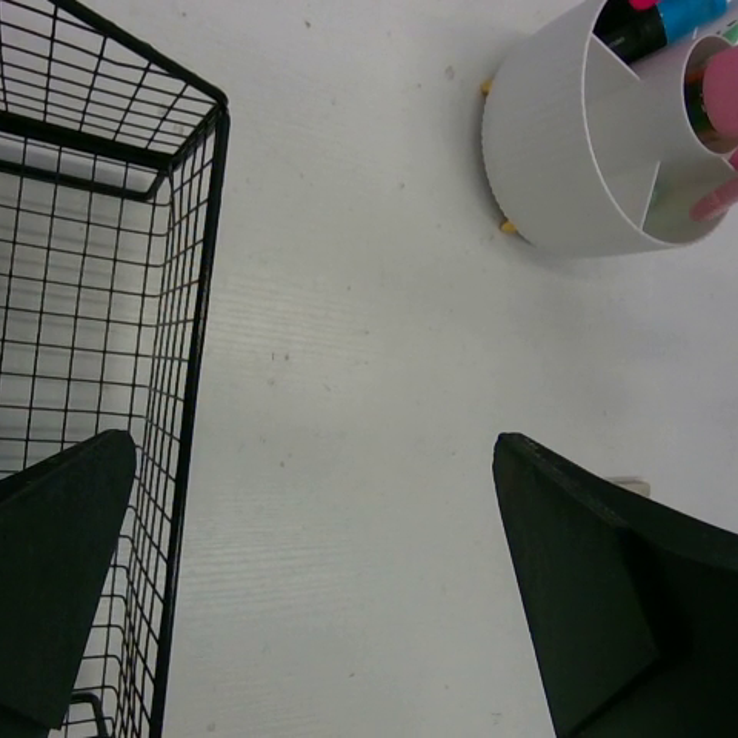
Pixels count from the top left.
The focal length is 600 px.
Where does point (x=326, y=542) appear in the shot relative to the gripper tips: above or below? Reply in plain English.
In the shot, point (x=326, y=542) is below the gripper tips.
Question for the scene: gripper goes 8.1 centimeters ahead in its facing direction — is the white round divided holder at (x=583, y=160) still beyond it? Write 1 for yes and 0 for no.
1
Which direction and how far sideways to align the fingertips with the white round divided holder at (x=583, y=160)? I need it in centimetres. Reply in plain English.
13.2 centimeters to the right, roughly.
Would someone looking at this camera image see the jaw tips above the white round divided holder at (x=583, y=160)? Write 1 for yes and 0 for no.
0.
